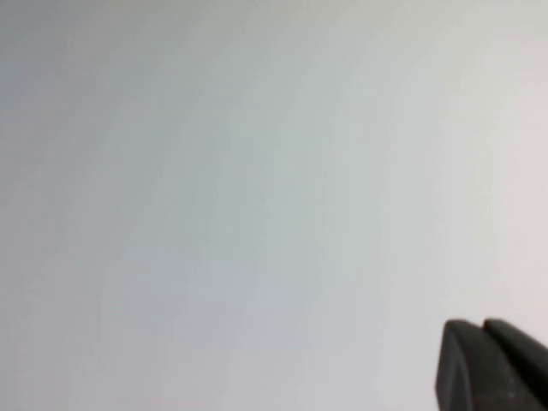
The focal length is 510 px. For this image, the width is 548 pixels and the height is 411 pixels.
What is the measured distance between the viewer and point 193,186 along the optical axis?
509 mm

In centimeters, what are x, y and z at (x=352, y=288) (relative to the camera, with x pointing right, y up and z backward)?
(8.1, -7.3, -48.8)

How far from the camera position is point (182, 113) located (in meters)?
0.518

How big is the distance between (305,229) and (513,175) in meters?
0.203

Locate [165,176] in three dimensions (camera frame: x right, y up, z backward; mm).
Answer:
(-100, 35, -512)

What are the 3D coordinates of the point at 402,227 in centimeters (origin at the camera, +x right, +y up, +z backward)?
(13.0, -1.5, -49.3)

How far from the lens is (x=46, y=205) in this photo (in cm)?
51.5

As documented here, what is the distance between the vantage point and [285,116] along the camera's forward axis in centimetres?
51.2

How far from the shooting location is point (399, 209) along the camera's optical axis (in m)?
0.495

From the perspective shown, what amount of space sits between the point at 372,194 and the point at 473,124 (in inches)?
4.65

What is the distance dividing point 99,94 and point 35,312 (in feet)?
0.733

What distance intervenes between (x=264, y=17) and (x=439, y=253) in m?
0.290

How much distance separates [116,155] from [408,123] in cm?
29.1

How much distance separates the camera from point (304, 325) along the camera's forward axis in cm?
48.6

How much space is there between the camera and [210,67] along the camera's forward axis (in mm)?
522

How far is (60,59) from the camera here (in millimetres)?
530

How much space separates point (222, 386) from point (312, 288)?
12.4cm

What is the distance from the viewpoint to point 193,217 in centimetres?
50.5
